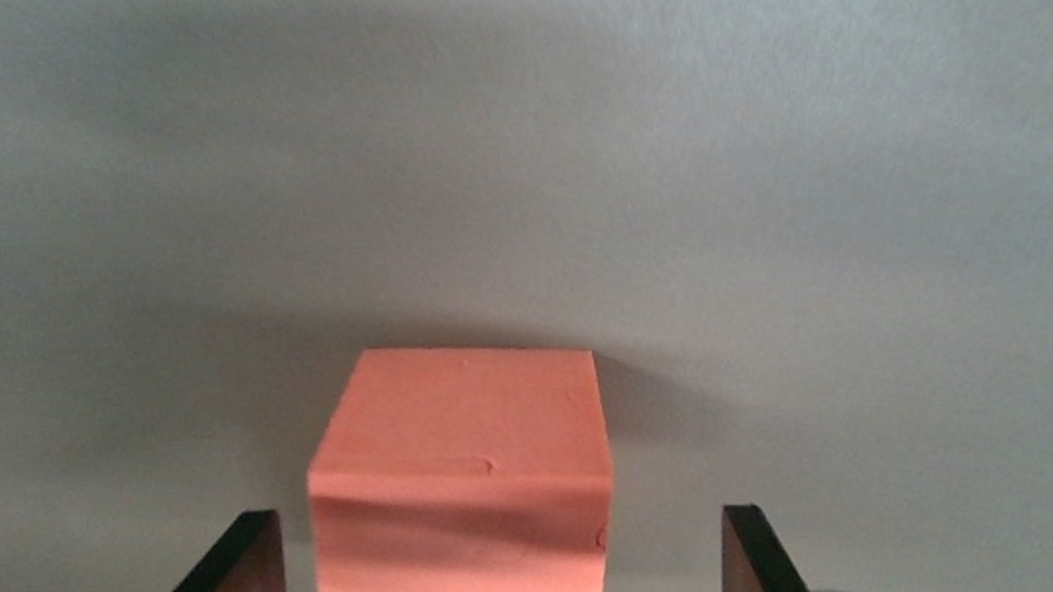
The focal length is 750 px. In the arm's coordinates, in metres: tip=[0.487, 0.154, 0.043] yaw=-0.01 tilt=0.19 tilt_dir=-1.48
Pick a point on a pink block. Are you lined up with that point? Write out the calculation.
Pink block: at (461, 473)
Spot straight below the gripper: (505, 517)
Error right in the image: about -0.007 m
Error up in the image: about 0.019 m
Image right, in the arm's axes = (cos(yaw), sin(yaw)) = (cos(-0.01), sin(-0.01)) = (1.000, -0.010)
Image up, in the arm's axes = (-sin(yaw), cos(yaw)) = (0.010, 1.000)
Move = error right * image right + error up * image up = -0.007 * (1.000, -0.010) + 0.019 * (0.010, 1.000) = (-0.007, 0.019) m
Target = tip + move = (0.487, 0.154) + (-0.007, 0.019) = (0.480, 0.173) m
Distance to move = sqrt((-0.007)^2 + 0.019^2) = 0.02025 m
Lined up (within 0.02 m)? 0.02025 >= 0.02, so no
